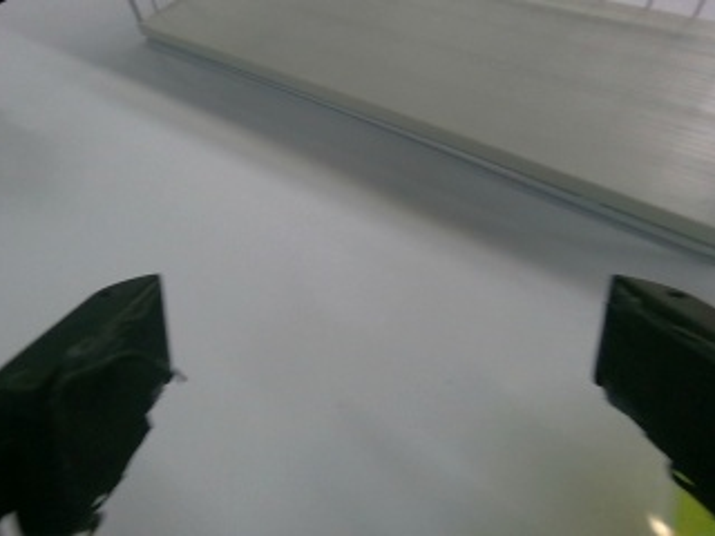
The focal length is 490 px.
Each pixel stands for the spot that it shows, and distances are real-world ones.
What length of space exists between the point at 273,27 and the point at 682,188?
0.260m

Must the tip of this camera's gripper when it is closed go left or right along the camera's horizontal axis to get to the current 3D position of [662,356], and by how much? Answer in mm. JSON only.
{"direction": "right", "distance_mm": 43}

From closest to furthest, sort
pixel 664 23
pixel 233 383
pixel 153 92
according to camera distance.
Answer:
pixel 233 383
pixel 664 23
pixel 153 92

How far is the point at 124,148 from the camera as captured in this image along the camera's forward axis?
0.946 feet

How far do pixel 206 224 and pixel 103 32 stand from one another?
24.8 cm

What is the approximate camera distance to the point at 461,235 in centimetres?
22.3

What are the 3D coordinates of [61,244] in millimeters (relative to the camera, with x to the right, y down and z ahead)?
(-155, -12, 247)

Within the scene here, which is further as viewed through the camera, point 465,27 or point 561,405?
point 465,27

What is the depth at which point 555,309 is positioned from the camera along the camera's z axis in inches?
7.76

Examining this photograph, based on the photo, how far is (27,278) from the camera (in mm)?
236

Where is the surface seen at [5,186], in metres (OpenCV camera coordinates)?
(-0.209, -0.048, 0.279)

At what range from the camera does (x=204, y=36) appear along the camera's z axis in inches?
12.88

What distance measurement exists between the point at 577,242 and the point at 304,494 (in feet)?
0.499

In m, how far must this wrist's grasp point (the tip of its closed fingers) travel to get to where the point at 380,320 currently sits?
0.091

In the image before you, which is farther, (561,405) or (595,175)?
(595,175)

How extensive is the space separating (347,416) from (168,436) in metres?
0.069

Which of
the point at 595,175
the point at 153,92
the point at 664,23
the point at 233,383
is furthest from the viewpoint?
the point at 153,92

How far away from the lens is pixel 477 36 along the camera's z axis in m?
0.291

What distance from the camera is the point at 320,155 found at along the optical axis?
265mm

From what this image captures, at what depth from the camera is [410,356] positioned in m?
0.192

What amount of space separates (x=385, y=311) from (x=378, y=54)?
0.170 metres

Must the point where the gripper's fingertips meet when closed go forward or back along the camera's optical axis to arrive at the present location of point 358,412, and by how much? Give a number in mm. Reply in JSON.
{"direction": "forward", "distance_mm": 68}

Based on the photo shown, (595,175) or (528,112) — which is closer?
(595,175)

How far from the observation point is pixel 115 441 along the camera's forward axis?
68 millimetres

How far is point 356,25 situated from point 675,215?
0.220 m

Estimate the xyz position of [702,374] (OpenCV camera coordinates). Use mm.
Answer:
(49, 15, 70)

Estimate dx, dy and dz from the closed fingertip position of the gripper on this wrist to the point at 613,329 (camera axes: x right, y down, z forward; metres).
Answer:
(0.040, 0.004, -0.026)
